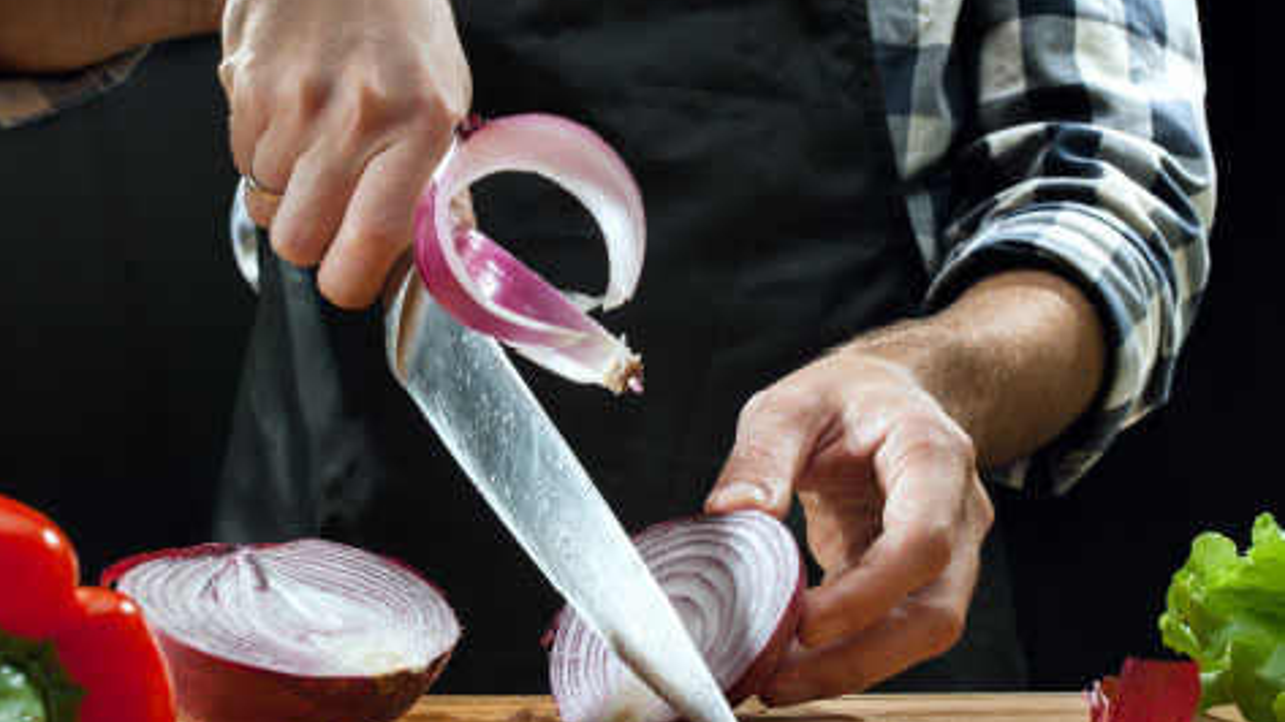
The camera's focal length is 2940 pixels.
Estimate the distance between the camera and the red onion at (x=289, y=639).
[1] 157.2 centimetres
[2] 342.4 centimetres
[3] 72.2 centimetres
[4] 33.2 centimetres
[3] 72.2 centimetres
Give an estimate of the distance between the chef's knife at (x=547, y=498) and the red onion at (x=289, y=639).
[1] 3.8 centimetres
[2] 7.8 centimetres
[3] 15.9 centimetres
[2] 7.8 centimetres
Under 30 centimetres from the camera, the chef's knife?
[1] No
[2] Yes
[1] No
Q: distance between the spot at pixel (x=1145, y=270) and the spot at pixel (x=1079, y=362)?
[1] 3.9 centimetres
[2] 2.1 centimetres
[3] 7.3 centimetres
[4] 1.2 centimetres
[1] 3.9 centimetres
Length of the straight line joining the spot at pixel (x=1104, y=1) and the spot at pixel (x=878, y=74)?
[1] 14.3 centimetres
[2] 8.3 centimetres
[2] 8.3 centimetres
How far into the scene is the spot at pixel (x=878, y=74), counting from the camera?
[1] 96.3 centimetres
[2] 194.0 centimetres
[3] 390.9 centimetres
[1] 96.3 centimetres
